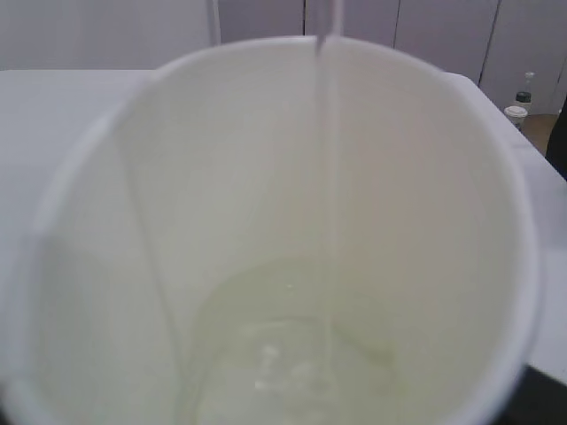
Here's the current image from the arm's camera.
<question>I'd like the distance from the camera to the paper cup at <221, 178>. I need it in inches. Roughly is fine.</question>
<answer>Around 5 inches.</answer>
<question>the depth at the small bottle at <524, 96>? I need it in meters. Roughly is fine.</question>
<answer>Around 1.87 meters.</answer>
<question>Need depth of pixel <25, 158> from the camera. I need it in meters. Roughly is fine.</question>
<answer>Around 0.38 meters.</answer>
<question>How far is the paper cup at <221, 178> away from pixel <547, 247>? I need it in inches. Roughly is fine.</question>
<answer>Around 10 inches.</answer>
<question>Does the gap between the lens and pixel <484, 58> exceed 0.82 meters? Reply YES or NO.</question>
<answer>YES.</answer>
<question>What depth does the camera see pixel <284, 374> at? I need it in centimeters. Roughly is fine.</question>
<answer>Around 14 centimeters.</answer>
